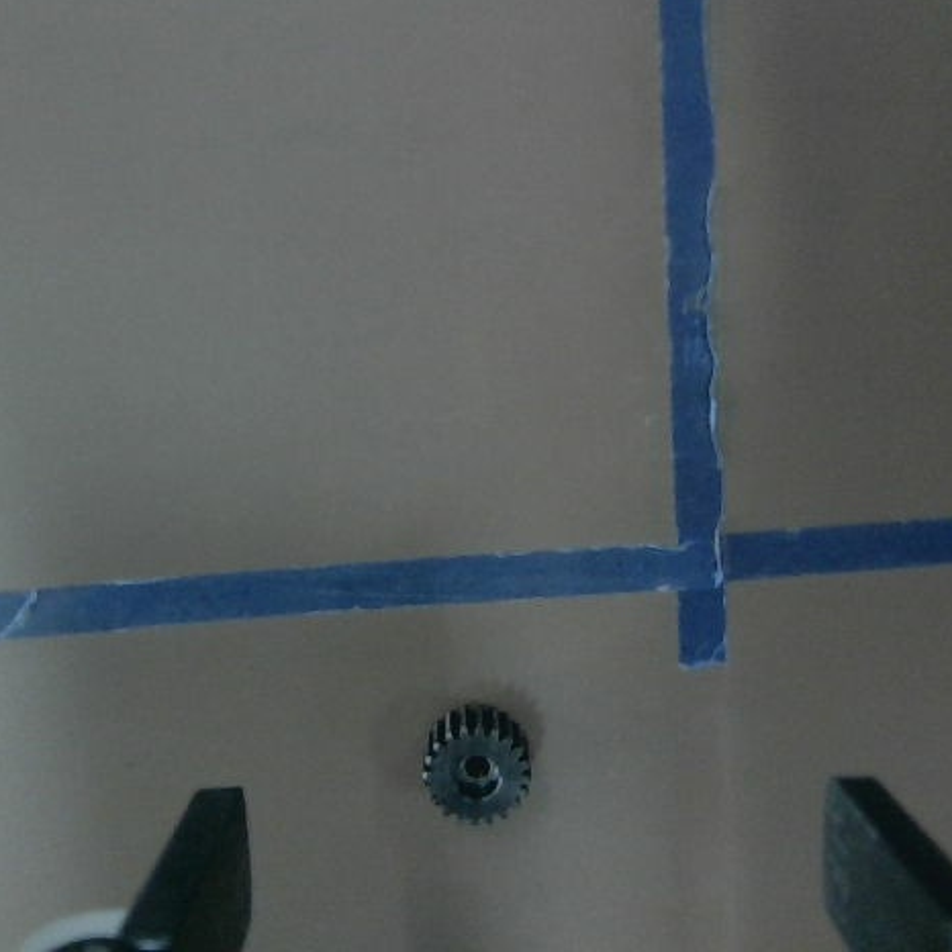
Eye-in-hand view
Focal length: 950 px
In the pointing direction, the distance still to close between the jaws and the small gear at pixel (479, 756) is 3.4 cm.
